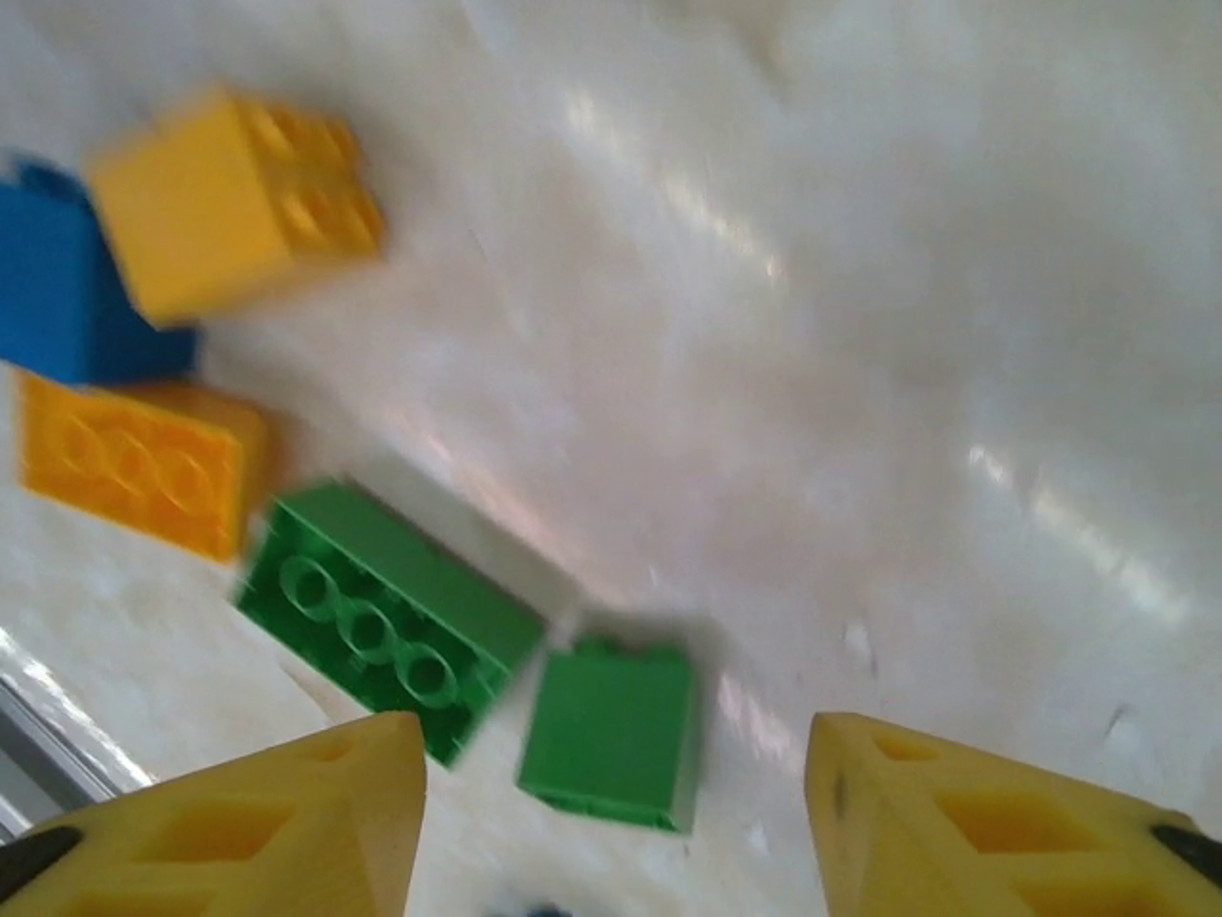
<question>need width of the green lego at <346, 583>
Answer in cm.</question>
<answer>approx. 3.7 centimeters</answer>
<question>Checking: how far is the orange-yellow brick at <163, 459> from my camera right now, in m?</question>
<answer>approx. 0.170 meters</answer>
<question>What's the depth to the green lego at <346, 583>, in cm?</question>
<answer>approx. 16.3 centimeters</answer>
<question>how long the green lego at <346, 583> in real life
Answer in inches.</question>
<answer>approx. 2.4 inches</answer>
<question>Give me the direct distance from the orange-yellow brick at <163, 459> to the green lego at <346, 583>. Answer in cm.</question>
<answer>approx. 5.2 centimeters</answer>
